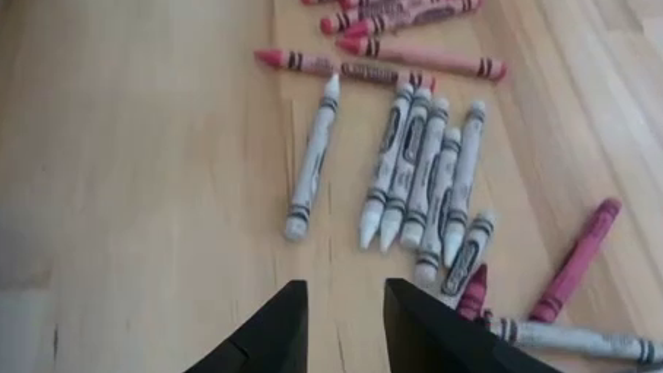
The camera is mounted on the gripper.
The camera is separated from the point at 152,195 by 19.2 centimeters.
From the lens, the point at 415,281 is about 19.1 centimeters away.
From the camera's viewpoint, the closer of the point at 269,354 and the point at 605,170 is the point at 269,354.
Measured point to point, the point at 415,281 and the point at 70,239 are 13.6 centimeters apart.
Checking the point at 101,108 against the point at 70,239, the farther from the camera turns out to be the point at 101,108.
